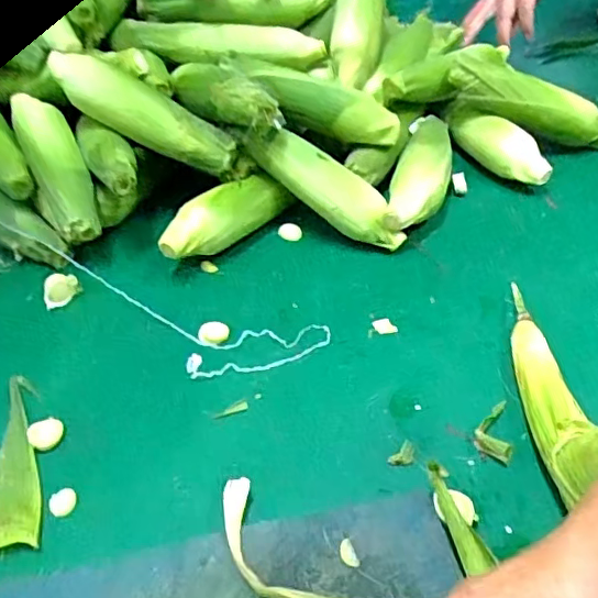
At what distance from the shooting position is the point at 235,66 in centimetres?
73.7

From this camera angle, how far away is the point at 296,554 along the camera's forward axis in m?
0.415

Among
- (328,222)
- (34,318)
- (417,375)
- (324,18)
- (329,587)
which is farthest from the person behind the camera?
(324,18)

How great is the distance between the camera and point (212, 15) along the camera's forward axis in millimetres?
747

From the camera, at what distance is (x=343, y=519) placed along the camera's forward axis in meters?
0.434

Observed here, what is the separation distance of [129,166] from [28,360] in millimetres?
214

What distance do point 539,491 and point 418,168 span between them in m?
0.355

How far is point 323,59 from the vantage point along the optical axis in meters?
0.781

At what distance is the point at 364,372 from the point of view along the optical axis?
55.2 cm

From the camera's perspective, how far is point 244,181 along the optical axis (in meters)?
0.677

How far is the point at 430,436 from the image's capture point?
493mm

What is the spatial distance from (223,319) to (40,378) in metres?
0.173

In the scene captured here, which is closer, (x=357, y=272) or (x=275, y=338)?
(x=275, y=338)

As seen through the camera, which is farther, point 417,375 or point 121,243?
point 121,243

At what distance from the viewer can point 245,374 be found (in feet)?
1.818

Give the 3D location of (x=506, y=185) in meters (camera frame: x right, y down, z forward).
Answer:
(0.244, -0.134, 0.732)

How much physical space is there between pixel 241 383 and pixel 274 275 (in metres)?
0.138

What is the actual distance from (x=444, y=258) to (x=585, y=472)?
28.7 centimetres

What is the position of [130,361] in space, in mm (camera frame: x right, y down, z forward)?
(-157, 58, 578)

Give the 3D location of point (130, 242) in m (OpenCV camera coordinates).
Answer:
(-0.188, -0.063, 0.694)

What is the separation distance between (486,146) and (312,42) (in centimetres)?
24.7

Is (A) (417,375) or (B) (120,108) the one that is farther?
(B) (120,108)

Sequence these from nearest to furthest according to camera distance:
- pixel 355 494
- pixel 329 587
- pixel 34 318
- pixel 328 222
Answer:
1. pixel 329 587
2. pixel 355 494
3. pixel 34 318
4. pixel 328 222
